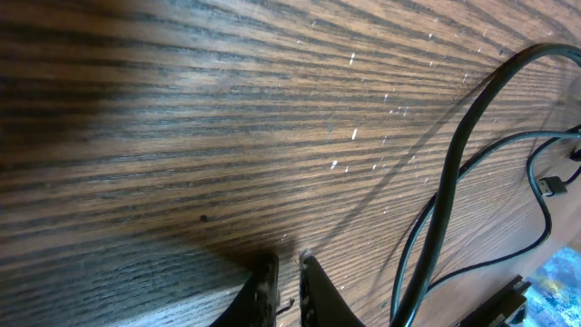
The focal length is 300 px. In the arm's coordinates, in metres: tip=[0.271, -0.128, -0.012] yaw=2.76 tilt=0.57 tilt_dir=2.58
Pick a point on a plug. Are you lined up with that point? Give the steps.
Plug: pixel (551, 185)
Going straight down, the gripper lands at: (282, 260)
Error right in the image ≈ 0.249 m
Error up in the image ≈ -0.061 m (measured in the arm's xy plane; from this camera angle, the point appears above the landing spot)
Image right, in the arm's axes = (cos(yaw), sin(yaw)) = (cos(2.76), sin(2.76)) = (-0.928, 0.372)
Image up, in the arm's axes = (-sin(yaw), cos(yaw)) = (-0.372, -0.928)
Move = error right × image right + error up × image up = 0.249 × (-0.928, 0.372) + (-0.061) × (-0.372, -0.928) = (-0.208, 0.149) m
Target = tip + move = (0.271, -0.128) + (-0.208, 0.149) = (0.063, 0.021) m
Length of the move = √((-0.208)² + 0.149²) = 0.256 m
Lined up (within 0.02 m)? 0.256 ≥ 0.02, so no
